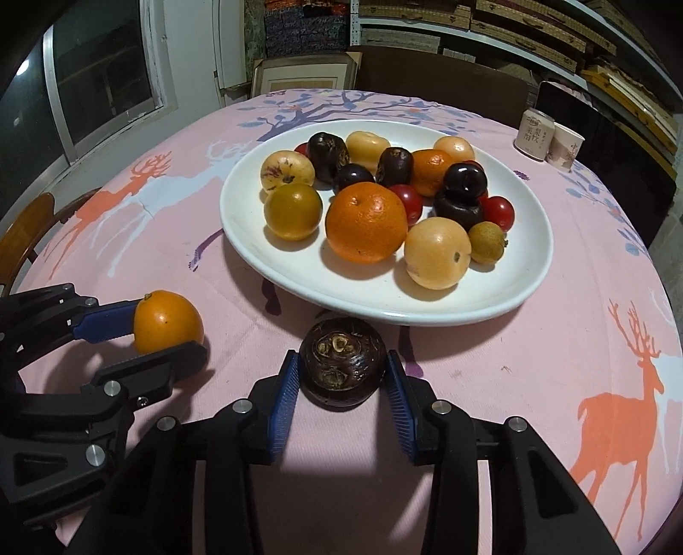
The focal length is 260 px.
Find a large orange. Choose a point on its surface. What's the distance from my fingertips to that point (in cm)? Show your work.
Where the fingertips would meet: pixel (346, 363), depth ~ 12.9 cm
Large orange: pixel (366, 221), depth ~ 13.1 cm
Forward = object depth - fingertip depth = 13.1 - 12.9 = 0.2 cm
Right of the fingertips ~ 1.0 cm
Down from the fingertips ~ -7.2 cm
Total distance = sqrt(forward**2 + right**2 + down**2) = sqrt(0.2**2 + 1.0**2 + (-7.2)**2) = 7.3 cm
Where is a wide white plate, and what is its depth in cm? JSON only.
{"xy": [525, 239], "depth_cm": 16.2}
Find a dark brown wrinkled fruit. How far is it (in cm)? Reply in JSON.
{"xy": [342, 367], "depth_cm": 10.7}
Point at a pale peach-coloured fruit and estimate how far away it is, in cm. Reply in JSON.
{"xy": [438, 253], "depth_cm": 12.8}
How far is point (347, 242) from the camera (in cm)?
13.9
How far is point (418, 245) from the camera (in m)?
0.132
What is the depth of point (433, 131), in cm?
24.6
